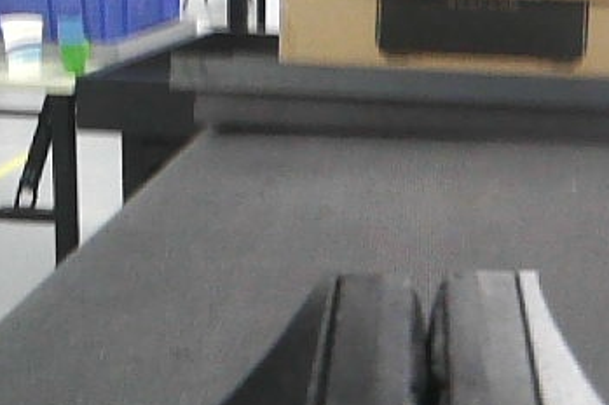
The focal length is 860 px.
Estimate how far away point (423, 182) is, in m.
0.834
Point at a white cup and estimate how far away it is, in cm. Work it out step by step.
Pixel: (21, 27)
Endpoints: (21, 13), (21, 77)
Apparent size = 77 - 13 = 64 px
Actual size ≈ 11.2 cm
Distance from the camera = focal length · actual size / apparent size = 860 · 11.2 / 64 = 150.5 cm
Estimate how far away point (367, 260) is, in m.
0.643
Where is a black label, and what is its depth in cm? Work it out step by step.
Pixel: (452, 25)
Endpoints: (377, 22), (584, 31)
Apparent size = √((584 - 377)² + (31 - 22)²) = 207 px
Actual size ≈ 23.9 cm
Distance from the camera = focal length · actual size / apparent size = 860 · 23.9 / 207 = 99.3 cm
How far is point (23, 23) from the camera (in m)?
1.440
